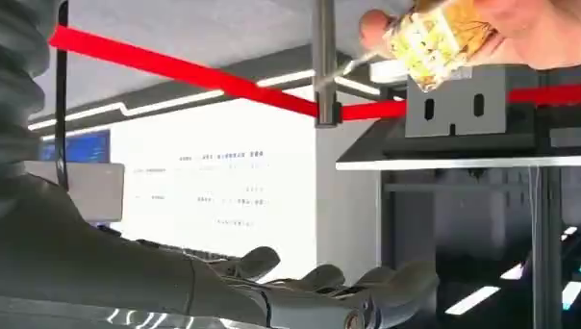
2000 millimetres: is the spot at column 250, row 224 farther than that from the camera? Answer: yes
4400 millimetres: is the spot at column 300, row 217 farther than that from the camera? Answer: no
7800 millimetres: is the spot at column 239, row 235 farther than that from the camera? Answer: no
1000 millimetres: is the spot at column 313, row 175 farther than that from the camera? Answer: yes
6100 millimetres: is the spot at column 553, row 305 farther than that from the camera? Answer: no
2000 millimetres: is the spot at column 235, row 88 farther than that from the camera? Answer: no
